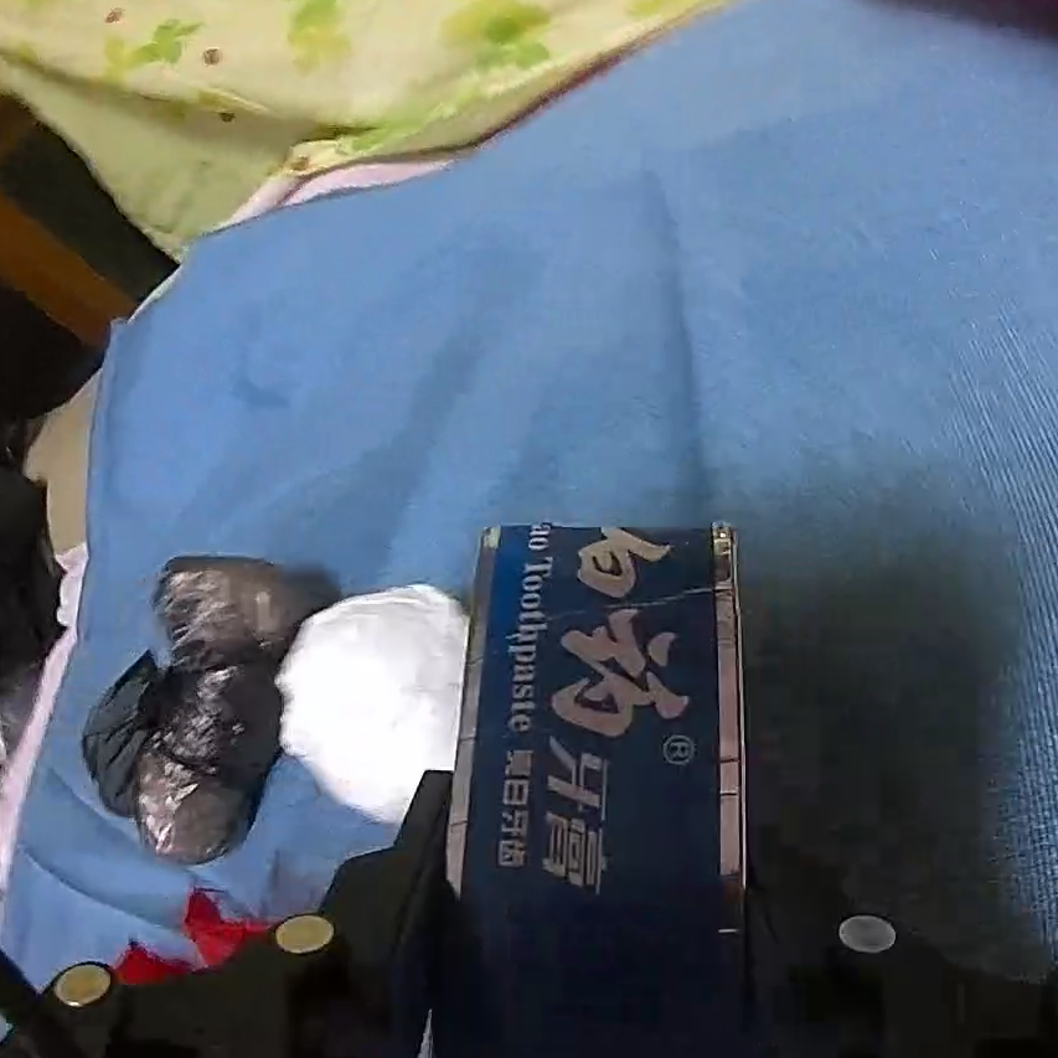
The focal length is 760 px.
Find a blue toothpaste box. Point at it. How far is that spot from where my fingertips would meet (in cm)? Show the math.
Where the fingertips would meet: pixel (582, 795), depth: about 12.9 cm
Blue toothpaste box: pixel (607, 831), depth: about 9.3 cm
Ahead = object depth - fingertip depth = 9.3 - 12.9 = -3.6 cm
Right of the fingertips: about 0.3 cm
Down from the fingertips: about -0.5 cm
Straight-line distance = sqrt(ahead^2 + right^2 + down^2) = sqrt((-3.6)^2 + 0.3^2 + (-0.5)^2) = 3.6 cm
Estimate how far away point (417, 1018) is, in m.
0.076
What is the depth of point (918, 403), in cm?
14.9
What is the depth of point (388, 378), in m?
0.316
